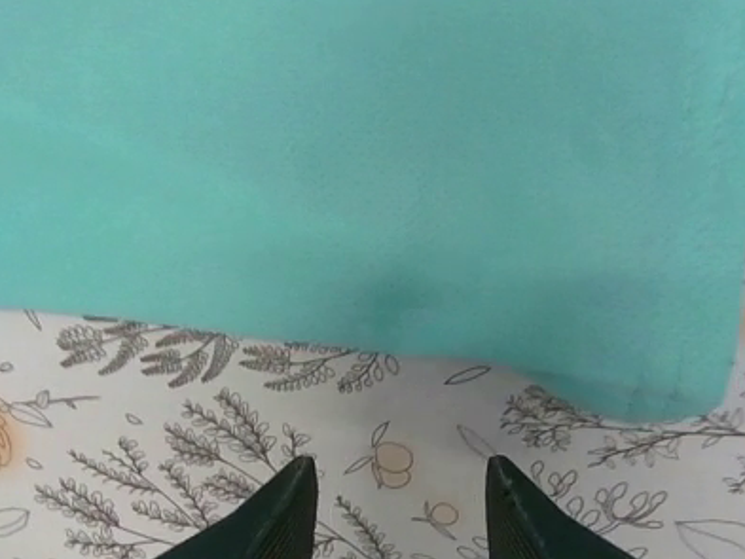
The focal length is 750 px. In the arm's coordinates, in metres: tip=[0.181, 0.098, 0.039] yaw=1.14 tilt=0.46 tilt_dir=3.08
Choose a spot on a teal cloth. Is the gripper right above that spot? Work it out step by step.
Teal cloth: pixel (402, 133)
Going straight down, the gripper lands at: (423, 403)
Offset right in the image: about -0.004 m
Offset up in the image: about 0.061 m
Image right, in the arm's axes = (cos(yaw), sin(yaw)) = (cos(1.14), sin(1.14)) = (0.418, 0.909)
Image up, in the arm's axes = (-sin(yaw), cos(yaw)) = (-0.909, 0.418)
Move = offset right * image right + offset up * image up = -0.004 * (0.418, 0.909) + 0.061 * (-0.909, 0.418) = (-0.057, 0.022) m
New position = tip + move = (0.181, 0.098) + (-0.057, 0.022) = (0.124, 0.120) m
Distance to move = sqrt((-0.057)^2 + 0.022^2) = 0.061 m
Lined up (within 0.02 m)? 0.061 >= 0.02, so no
